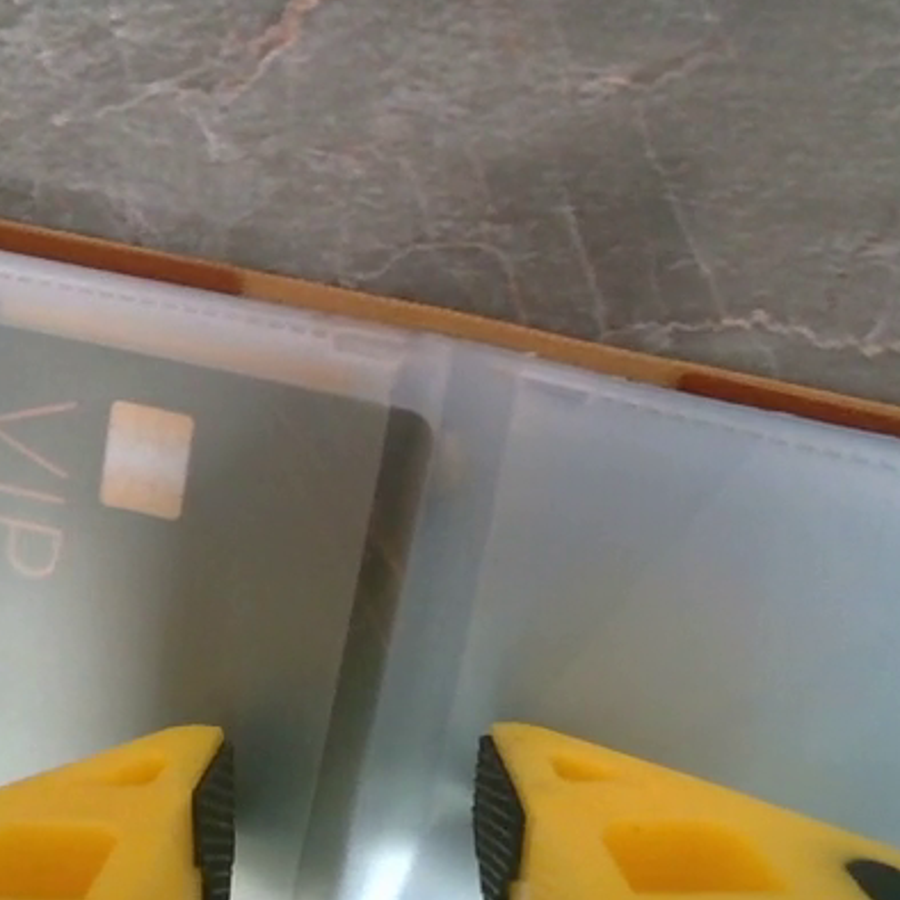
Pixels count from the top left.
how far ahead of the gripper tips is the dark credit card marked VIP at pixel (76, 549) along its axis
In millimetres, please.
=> 13 mm
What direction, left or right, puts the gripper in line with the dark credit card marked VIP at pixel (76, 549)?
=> Left
